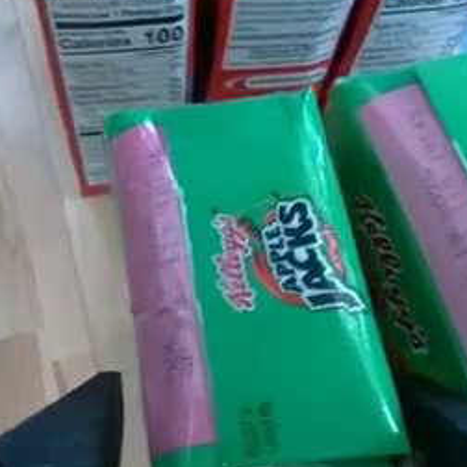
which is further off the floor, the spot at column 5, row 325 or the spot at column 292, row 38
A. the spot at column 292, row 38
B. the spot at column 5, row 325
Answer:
A
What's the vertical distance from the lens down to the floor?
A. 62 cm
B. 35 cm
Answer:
B
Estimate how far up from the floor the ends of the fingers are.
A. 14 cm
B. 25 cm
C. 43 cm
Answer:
B
